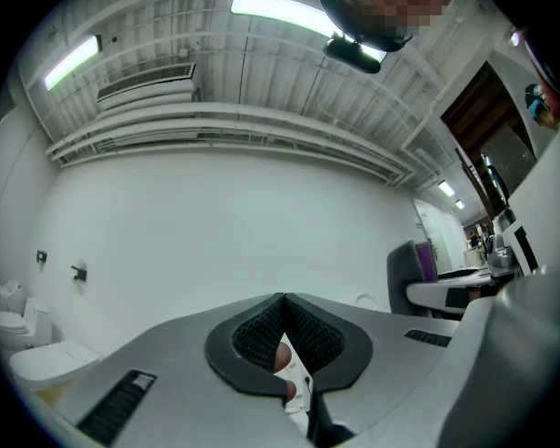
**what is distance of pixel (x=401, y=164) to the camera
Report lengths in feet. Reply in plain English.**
5.3 ft or so.

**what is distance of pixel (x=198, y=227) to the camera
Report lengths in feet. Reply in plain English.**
3.3 ft or so.

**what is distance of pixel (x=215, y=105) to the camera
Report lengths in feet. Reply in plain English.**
3.1 ft or so.

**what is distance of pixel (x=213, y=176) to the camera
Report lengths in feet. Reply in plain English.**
4.1 ft or so.

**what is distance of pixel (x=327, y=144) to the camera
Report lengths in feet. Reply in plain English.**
4.7 ft or so.

